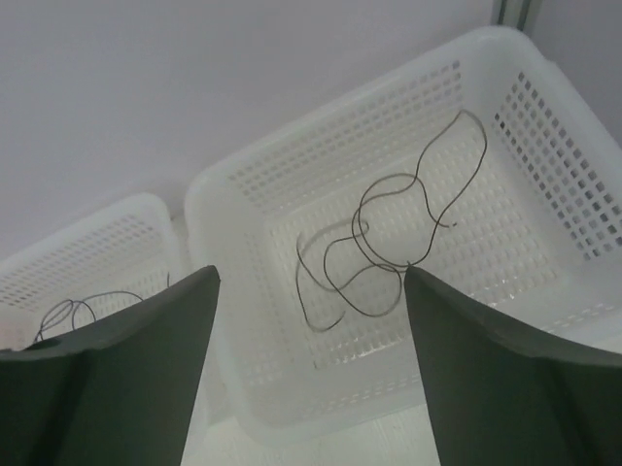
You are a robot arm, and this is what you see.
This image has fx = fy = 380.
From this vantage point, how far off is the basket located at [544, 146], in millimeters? 348 millimeters
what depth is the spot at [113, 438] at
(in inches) 3.0 inches
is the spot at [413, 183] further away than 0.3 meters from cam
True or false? true
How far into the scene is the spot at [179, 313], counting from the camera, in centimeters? 11.0 centimeters
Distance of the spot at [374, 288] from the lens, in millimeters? 434 millimeters
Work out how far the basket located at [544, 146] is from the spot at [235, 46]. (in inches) 11.6 inches
